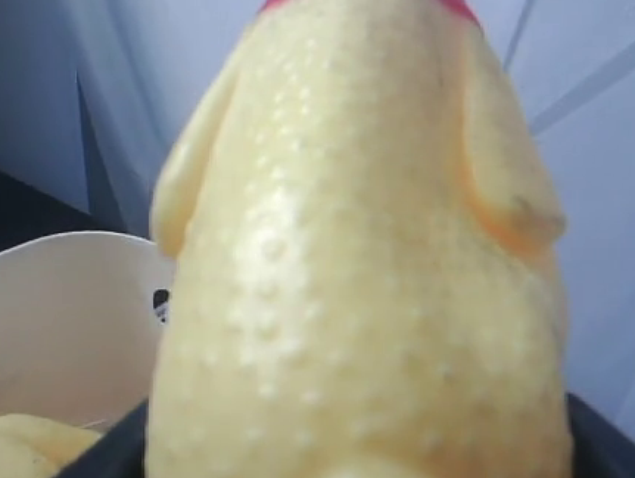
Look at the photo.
The surface at (77, 62) and the surface at (504, 43): which of them is farther from the lens? Format: JSON
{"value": "surface at (77, 62)"}
Next: the surface at (74, 385) or the surface at (212, 326), which is closer to the camera? Format: JSON
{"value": "surface at (212, 326)"}
Work out how far the surface at (398, 129) is from the camera's viewpoint. Answer in cm. Format: JSON
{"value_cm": 10.2}
which is nearer, the surface at (404, 303) or the surface at (504, 160)
Format: JSON
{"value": "surface at (404, 303)"}
what is distance between the surface at (77, 62) and the surface at (212, 326)
Answer in cm. Format: JSON
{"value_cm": 82.1}
